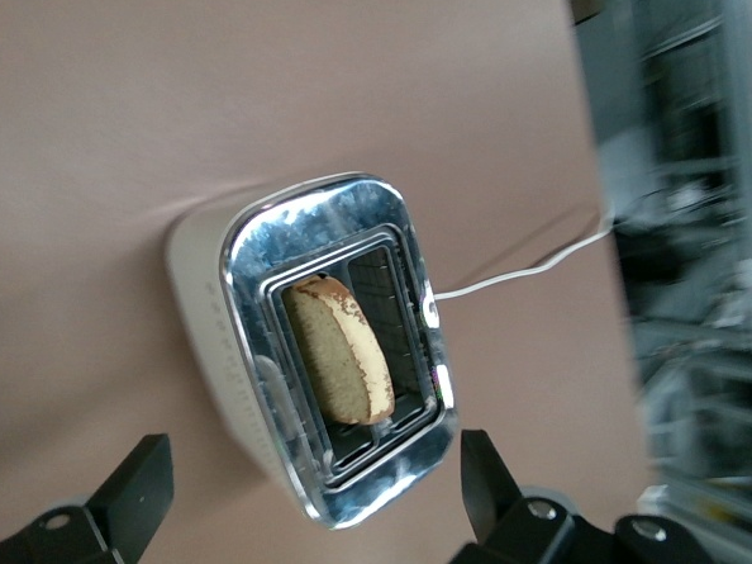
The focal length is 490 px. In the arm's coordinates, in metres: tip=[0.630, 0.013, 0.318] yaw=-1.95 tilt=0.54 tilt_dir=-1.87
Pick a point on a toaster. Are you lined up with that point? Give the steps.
Toaster: at (342, 227)
Where the gripper would land: (149, 307)
Gap right in the image: about 0.098 m
Gap up in the image: about 0.070 m
Image right, in the arm's axes = (cos(yaw), sin(yaw)) = (cos(-1.95), sin(-1.95)) = (-0.370, -0.929)
Image up, in the arm's axes = (-sin(yaw), cos(yaw)) = (0.929, -0.370)
Move = gap right * image right + gap up * image up = 0.098 * (-0.370, -0.929) + 0.070 * (0.929, -0.370) = (0.029, -0.117) m
Goal = tip + move = (0.630, 0.013) + (0.029, -0.117) = (0.659, -0.104) m
Distance to move = sqrt(0.029^2 + (-0.117)^2) = 0.121 m
Lined up (within 0.02 m)? 0.121 >= 0.02, so no
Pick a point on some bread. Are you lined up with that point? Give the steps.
Bread: at (342, 355)
Where the gripper would land: (149, 307)
Gap right in the image: about 0.080 m
Gap up in the image: about -0.010 m
Image right, in the arm's axes = (cos(yaw), sin(yaw)) = (cos(-1.95), sin(-1.95)) = (-0.370, -0.929)
Image up, in the arm's axes = (-sin(yaw), cos(yaw)) = (0.929, -0.370)
Move = gap right * image right + gap up * image up = 0.080 * (-0.370, -0.929) + (-0.010) * (0.929, -0.370) = (-0.039, -0.071) m
Goal = tip + move = (0.630, 0.013) + (-0.039, -0.071) = (0.591, -0.058) m
Distance to move = sqrt((-0.039)^2 + (-0.071)^2) = 0.081 m
Lined up (within 0.02 m)? 0.081 >= 0.02, so no
